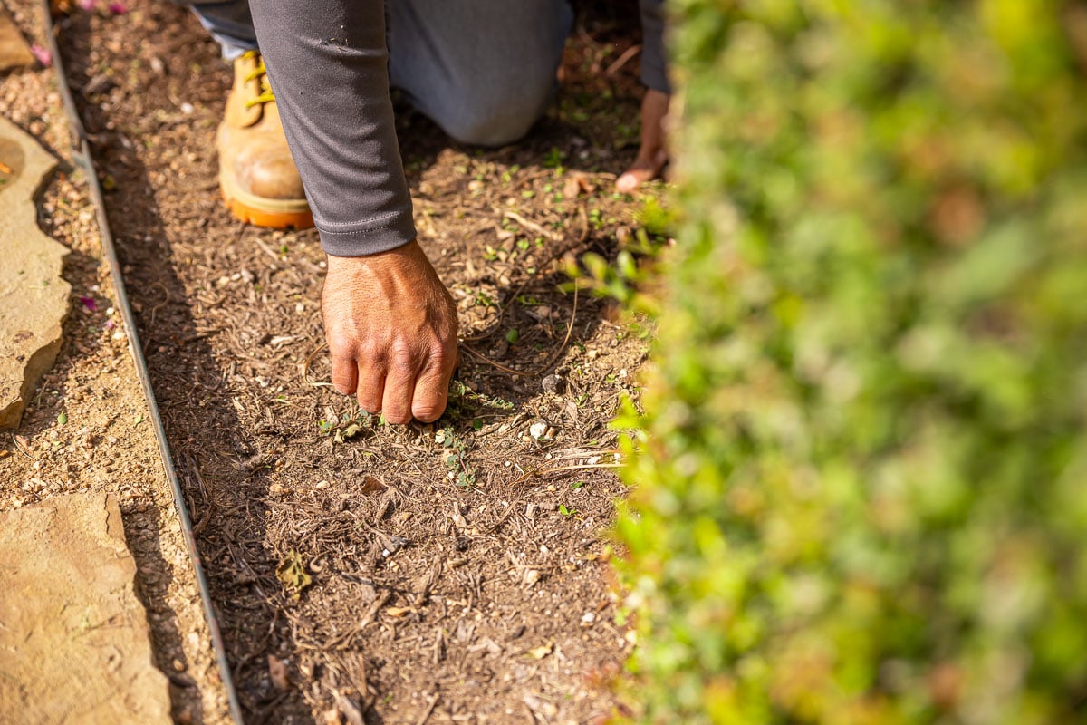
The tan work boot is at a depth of 1.53 metres.
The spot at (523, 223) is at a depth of 1.53 metres.
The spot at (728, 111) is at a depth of 0.91 metres.
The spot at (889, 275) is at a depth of 0.86 metres.
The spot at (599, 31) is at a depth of 1.87 metres.
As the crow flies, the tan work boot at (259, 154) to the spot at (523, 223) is 0.32 metres.
